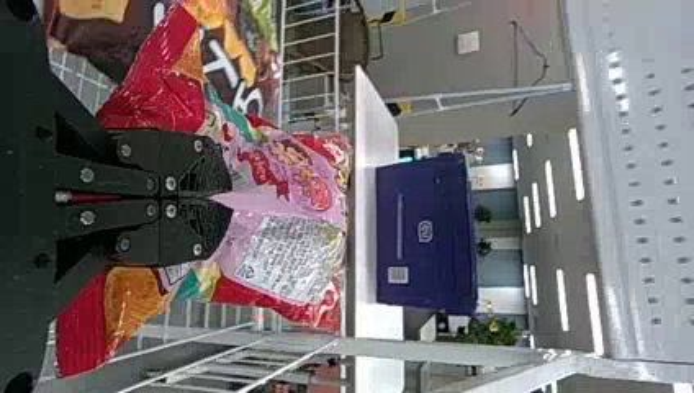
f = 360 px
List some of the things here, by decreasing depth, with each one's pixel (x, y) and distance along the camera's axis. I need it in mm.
1. green potted plant: [490, 331], 7937 mm
2. blue box: [426, 234], 1195 mm
3. white perforated metal shelf: [634, 61], 318 mm
4. brown snack bag: [112, 46], 219 mm

